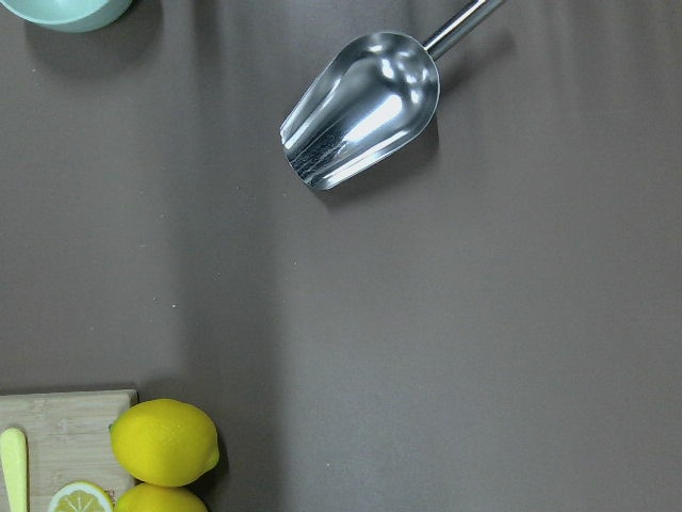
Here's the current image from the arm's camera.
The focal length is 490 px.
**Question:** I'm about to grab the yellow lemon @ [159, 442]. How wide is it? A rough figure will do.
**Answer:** About 3 in

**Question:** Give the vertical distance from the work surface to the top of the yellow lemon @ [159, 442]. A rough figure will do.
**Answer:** About 2 in

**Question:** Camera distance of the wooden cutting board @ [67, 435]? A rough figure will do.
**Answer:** About 17 in

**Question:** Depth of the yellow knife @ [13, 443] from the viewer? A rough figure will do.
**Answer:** About 17 in

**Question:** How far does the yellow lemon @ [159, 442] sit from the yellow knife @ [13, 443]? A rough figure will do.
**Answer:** About 6 in

